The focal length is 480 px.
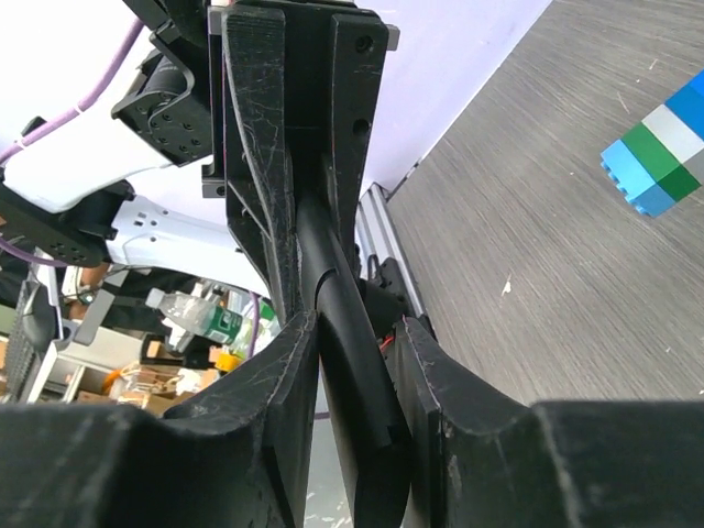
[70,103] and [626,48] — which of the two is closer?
[626,48]

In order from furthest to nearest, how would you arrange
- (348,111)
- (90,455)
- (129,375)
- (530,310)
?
(129,375)
(530,310)
(348,111)
(90,455)

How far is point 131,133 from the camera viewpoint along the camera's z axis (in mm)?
337

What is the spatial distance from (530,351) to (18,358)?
75.9cm

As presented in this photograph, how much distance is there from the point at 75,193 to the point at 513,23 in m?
0.61

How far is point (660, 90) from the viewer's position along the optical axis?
0.41 meters

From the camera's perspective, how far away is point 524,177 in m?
0.51

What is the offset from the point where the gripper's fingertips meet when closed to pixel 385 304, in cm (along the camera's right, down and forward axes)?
(3.8, 3.1, 41.9)

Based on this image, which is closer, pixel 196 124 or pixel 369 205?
pixel 196 124

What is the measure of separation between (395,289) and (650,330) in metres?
0.33

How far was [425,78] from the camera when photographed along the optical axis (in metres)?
0.73

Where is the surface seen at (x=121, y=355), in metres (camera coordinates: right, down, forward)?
(-1.824, 0.729, 3.815)

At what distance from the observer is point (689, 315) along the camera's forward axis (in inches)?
12.28

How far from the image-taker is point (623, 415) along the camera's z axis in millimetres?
33

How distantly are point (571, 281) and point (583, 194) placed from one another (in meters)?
0.09

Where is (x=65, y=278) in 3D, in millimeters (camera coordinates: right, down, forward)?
(-409, 21, 690)

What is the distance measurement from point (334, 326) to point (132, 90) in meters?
0.27

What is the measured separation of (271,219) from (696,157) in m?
0.31

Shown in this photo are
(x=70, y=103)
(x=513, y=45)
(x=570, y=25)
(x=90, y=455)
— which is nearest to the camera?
(x=90, y=455)

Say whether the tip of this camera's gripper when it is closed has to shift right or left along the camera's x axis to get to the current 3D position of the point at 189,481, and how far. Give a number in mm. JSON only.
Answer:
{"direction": "left", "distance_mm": 19}

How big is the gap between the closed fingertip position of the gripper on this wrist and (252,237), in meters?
0.10

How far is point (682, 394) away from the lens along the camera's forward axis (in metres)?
0.30

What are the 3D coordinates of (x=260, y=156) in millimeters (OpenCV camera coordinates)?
(-36, -42, 189)

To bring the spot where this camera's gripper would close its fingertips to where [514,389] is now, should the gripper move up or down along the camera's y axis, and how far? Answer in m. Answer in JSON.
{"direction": "down", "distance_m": 0.092}

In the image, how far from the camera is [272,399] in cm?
7.8

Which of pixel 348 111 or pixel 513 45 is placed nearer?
pixel 348 111

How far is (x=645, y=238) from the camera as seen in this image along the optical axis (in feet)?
1.19
